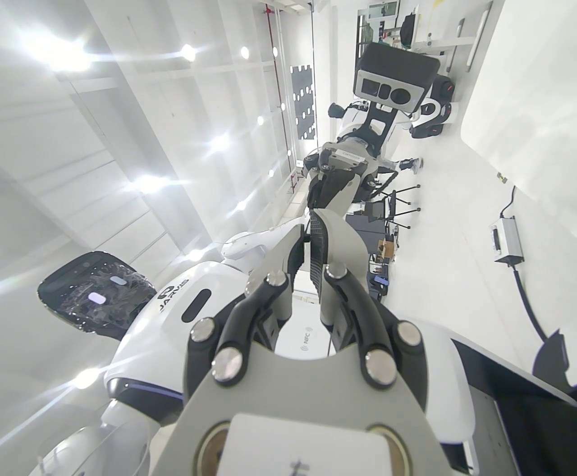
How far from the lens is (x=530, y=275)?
1.067m

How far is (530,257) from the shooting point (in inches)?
42.65

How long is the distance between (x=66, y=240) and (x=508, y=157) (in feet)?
17.606

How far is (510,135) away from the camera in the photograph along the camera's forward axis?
1.108 ft

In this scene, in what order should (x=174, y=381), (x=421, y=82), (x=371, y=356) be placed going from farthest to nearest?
(x=174, y=381), (x=421, y=82), (x=371, y=356)

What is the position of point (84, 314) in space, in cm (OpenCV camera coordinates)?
(-48.4, 20.1, 43.8)

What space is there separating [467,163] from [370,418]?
2.429 metres

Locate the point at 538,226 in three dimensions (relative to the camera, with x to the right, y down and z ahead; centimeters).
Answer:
(123.2, 1.9, 106.1)

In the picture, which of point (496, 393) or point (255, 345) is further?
point (496, 393)

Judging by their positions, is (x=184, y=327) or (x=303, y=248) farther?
(x=184, y=327)

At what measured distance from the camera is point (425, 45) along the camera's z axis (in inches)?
84.10

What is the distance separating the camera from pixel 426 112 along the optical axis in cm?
227.0

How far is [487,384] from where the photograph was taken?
1.416ft

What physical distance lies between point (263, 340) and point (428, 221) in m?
3.061

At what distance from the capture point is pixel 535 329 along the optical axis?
0.993 metres

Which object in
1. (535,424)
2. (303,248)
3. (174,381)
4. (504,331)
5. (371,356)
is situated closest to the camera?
(371,356)

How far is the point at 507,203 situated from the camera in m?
1.311

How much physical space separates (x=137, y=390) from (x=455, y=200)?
2.489m

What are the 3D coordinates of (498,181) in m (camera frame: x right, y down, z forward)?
(1.371, -0.291, 1.427)

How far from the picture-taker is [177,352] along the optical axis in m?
0.334

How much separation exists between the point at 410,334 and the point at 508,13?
24.31 inches

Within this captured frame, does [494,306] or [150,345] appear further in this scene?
[494,306]

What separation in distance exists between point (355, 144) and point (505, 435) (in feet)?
2.271
